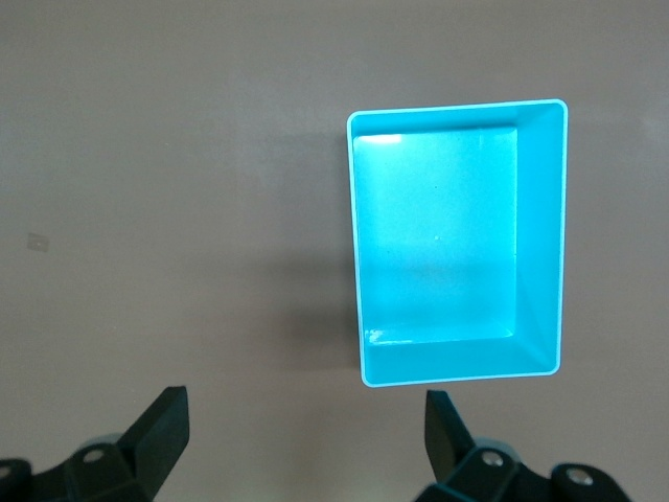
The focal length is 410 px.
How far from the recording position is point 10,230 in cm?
55.1

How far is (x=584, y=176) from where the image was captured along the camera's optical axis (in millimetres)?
546

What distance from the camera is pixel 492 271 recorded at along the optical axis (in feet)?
1.856

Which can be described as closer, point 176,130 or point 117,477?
point 117,477

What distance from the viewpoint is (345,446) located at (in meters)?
0.609

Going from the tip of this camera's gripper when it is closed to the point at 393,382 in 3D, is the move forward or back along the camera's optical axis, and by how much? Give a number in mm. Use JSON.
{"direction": "forward", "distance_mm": 328}

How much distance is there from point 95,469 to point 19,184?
1.943 ft

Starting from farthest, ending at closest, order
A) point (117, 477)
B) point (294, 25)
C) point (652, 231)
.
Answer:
point (652, 231)
point (294, 25)
point (117, 477)

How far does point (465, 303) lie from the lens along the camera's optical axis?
0.573 meters

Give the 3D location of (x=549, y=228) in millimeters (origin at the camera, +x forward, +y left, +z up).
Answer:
(484, -255, 29)

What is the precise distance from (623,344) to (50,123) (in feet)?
2.806

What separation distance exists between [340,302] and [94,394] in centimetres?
38.9

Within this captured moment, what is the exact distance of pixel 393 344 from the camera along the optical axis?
1.904 ft

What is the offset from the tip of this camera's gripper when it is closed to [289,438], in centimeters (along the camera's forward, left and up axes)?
(44.2, 6.2, -22.0)

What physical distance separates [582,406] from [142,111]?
29.67 inches

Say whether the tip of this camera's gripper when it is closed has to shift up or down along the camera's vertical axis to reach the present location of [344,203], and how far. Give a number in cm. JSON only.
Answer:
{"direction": "up", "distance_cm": 12.6}

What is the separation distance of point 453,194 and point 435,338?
0.206m

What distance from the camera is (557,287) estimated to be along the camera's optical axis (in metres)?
0.475

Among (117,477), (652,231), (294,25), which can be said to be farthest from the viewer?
(652,231)

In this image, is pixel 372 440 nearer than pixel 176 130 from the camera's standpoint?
No

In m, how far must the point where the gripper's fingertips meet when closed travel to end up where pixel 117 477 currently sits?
0.079

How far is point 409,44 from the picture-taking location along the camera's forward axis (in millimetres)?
516

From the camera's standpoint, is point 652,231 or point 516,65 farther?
point 652,231

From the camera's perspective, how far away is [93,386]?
1.935ft

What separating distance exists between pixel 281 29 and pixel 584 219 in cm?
47.9

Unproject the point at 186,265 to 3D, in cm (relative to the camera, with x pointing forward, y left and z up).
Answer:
(56.1, 20.9, -1.7)

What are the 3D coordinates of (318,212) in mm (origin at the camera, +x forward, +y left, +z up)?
(551, 26, 54)
